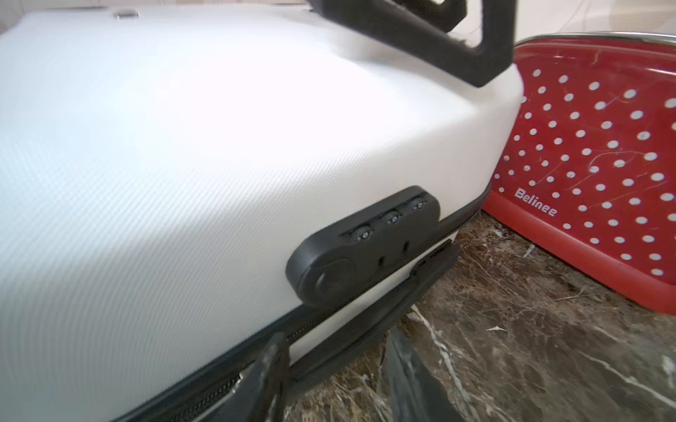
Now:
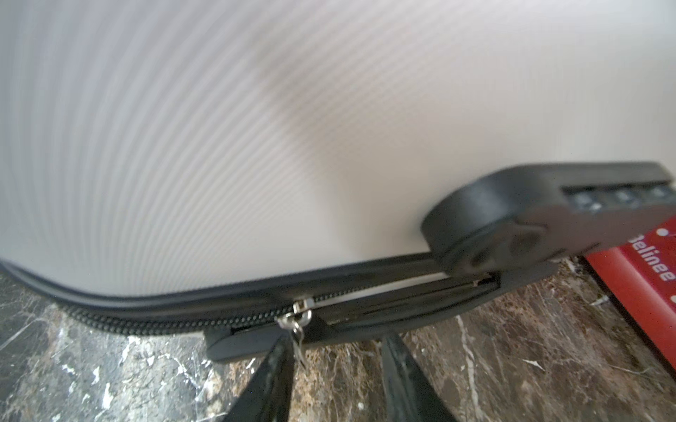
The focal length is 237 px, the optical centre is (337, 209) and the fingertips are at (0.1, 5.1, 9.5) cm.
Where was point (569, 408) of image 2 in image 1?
[536, 352]
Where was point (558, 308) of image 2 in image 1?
[500, 272]
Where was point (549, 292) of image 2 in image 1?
[488, 262]
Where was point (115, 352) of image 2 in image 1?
out of view
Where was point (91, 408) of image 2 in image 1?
out of view
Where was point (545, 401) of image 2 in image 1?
[515, 357]
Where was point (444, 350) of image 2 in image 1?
[420, 353]
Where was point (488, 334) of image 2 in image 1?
[452, 322]
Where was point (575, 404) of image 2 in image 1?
[539, 347]
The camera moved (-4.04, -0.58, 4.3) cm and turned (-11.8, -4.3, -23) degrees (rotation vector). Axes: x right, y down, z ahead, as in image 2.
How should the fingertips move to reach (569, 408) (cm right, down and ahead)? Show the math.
Match in image 1: (536, 352)
Lens distortion: small
Without the rotation = (536, 352) rotated by (11.8, 4.3, 23) degrees = (481, 361)
Disparity in x = 481 - 569 = -88 px
Pixels from centre = 481 - 337 = 144 px
Depth = (focal length * move right - pixels from centre * move ahead) / disparity = (237 * (-4.04) - 144 * 4.3) / (-88) = (-957.48 - 619.2) / (-88) = -1576.68 / (-88) = 17.9 cm
Right of the camera ≈ 17.6 cm
Down from the camera ≈ 14.1 cm
Offset = (right, down, depth) - fingertips = (17.6, 14.1, 17.9) - (0.1, 5.1, 9.5) = (17.5, 9.0, 8.4) cm
Between the fingers? no
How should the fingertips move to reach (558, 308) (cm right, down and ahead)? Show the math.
Match in image 1: (500, 272)
Lens distortion: small
Without the rotation = (500, 272) rotated by (11.8, 4.3, 23) degrees = (488, 286)
Disparity in x = 488 - 558 = -70 px
Pixels from centre = 488 - 337 = 151 px
Depth = (focal length * move right - pixels from centre * move ahead) / disparity = (237 * (-4.04) - 151 * 4.3) / (-70) = (-957.48 - 649.3) / (-70) = -1606.78 / (-70) = 23.0 cm
Right of the camera ≈ 21.6 cm
Down from the camera ≈ 9.0 cm
Offset = (right, down, depth) - fingertips = (21.6, 9.0, 23.0) - (0.1, 5.1, 9.5) = (21.5, 3.9, 13.5) cm
Between the fingers? no
